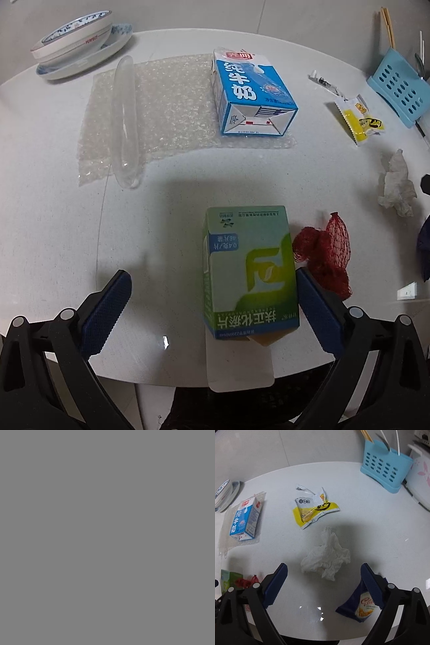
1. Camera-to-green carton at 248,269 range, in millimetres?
approximately 103 mm
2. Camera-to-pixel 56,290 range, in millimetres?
approximately 126 mm
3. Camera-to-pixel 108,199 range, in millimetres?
approximately 156 mm
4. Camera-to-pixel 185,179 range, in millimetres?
approximately 169 mm
